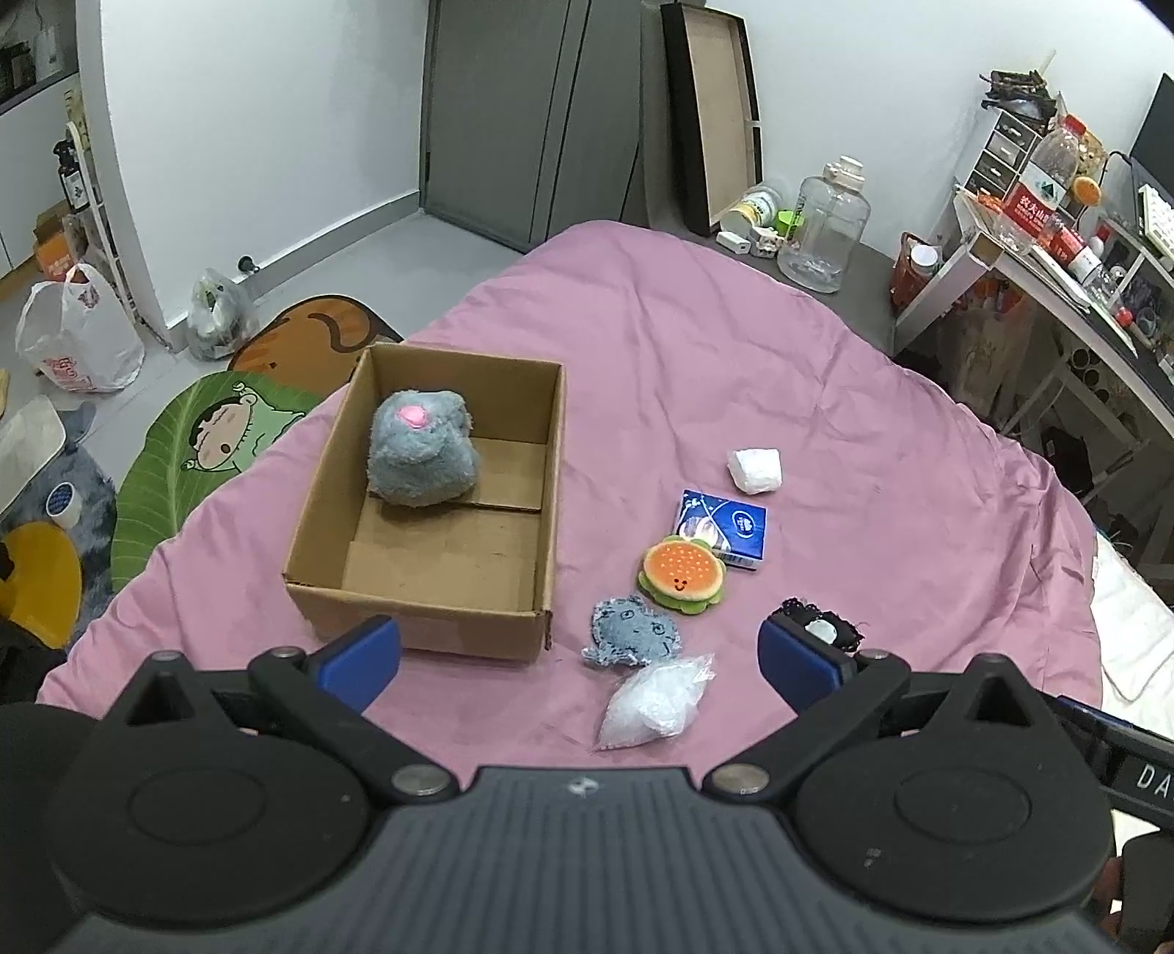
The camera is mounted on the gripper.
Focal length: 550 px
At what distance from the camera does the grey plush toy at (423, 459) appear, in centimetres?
Around 34.1 centimetres.

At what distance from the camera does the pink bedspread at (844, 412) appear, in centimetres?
Around 55.6 centimetres.

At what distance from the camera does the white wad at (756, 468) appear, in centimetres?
Around 46.0 centimetres.

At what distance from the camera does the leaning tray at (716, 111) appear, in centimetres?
Around 78.6 centimetres.

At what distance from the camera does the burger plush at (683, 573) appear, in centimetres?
Around 38.5 centimetres.

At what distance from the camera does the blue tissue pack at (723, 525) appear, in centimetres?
Around 41.7 centimetres.

